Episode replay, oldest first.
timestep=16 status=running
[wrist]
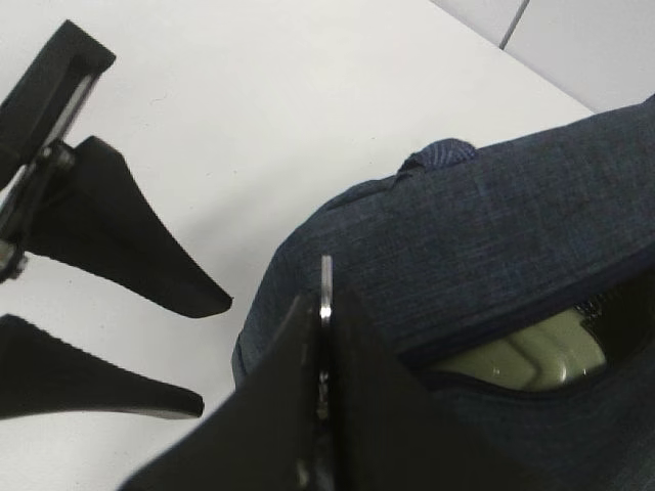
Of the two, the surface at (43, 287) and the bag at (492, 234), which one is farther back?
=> surface at (43, 287)
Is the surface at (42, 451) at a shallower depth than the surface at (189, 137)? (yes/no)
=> Yes.
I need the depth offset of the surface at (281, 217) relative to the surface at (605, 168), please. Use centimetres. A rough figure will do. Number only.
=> 21
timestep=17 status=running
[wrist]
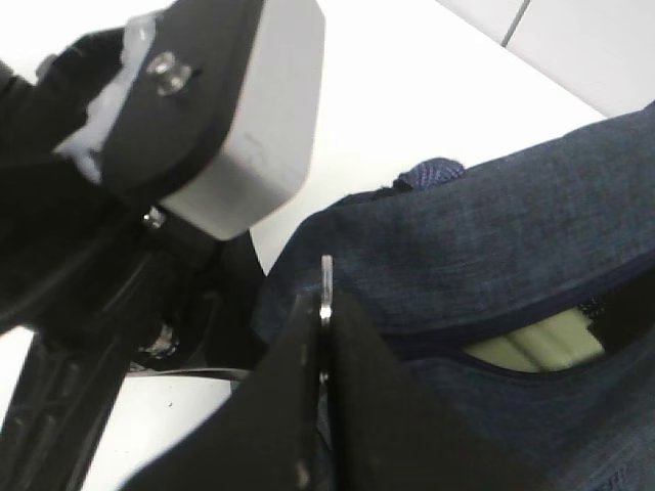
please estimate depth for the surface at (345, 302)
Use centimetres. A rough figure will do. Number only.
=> 11
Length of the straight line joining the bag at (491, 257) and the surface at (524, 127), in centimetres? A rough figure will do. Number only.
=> 38
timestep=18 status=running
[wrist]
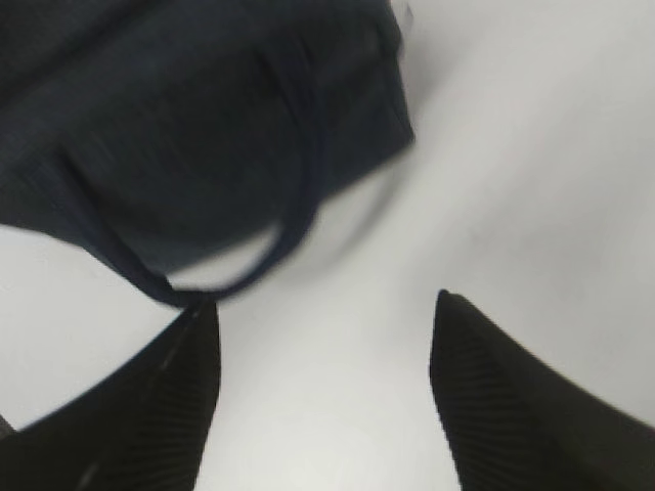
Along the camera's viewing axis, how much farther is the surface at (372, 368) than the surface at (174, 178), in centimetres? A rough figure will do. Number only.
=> 11
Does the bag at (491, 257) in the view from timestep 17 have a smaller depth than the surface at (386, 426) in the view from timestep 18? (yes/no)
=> Yes.
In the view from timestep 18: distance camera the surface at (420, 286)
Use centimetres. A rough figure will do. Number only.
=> 34
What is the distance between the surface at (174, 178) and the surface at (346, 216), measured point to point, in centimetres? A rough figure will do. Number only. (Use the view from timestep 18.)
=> 16
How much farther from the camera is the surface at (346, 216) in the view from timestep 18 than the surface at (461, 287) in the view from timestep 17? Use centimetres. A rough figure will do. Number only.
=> 21
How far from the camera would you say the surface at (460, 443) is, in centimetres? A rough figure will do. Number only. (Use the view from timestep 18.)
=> 10
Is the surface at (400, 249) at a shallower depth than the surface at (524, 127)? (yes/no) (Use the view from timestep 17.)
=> Yes.
